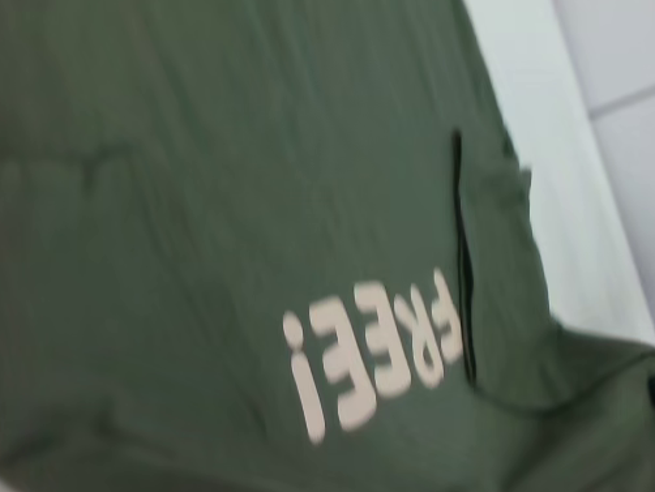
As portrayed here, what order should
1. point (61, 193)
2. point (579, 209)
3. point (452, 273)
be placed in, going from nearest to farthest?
point (61, 193) → point (452, 273) → point (579, 209)

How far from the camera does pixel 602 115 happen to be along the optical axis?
2.833 ft

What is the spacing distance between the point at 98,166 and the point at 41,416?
8.5 cm

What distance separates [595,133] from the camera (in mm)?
867

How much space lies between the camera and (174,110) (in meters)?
0.300

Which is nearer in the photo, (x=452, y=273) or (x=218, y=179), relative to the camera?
(x=218, y=179)

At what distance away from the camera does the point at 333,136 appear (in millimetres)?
398

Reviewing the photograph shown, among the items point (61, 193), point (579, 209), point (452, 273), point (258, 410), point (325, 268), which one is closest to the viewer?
point (61, 193)

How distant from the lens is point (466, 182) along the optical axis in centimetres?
52.2

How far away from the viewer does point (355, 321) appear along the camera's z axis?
363mm

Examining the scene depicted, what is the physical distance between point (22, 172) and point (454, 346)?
0.277m

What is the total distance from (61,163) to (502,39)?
518 mm

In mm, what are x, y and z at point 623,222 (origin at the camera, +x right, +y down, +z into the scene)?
(314, -25, 865)

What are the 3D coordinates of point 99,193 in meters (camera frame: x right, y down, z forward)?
(-0.074, -0.017, 0.255)

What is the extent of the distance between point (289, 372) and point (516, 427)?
0.218 meters

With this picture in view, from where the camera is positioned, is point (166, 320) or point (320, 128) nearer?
point (166, 320)

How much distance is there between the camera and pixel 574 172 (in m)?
0.761

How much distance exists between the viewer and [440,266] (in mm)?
457

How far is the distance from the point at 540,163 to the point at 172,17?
435 millimetres

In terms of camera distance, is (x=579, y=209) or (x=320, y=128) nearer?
(x=320, y=128)

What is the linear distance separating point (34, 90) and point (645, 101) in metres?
0.735

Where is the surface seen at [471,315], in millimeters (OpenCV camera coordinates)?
(85, 41, 472)

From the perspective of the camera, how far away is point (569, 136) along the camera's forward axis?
778 millimetres
